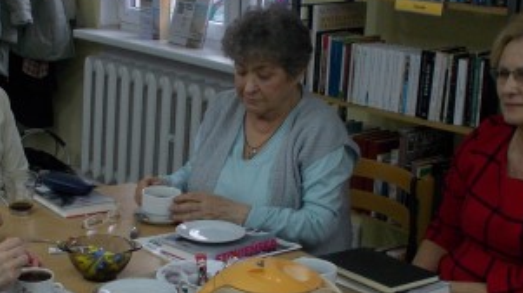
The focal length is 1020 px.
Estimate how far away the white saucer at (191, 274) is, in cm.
210.9
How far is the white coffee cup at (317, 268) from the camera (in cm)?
202.1
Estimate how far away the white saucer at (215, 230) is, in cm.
235.4
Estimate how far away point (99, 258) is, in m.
2.08
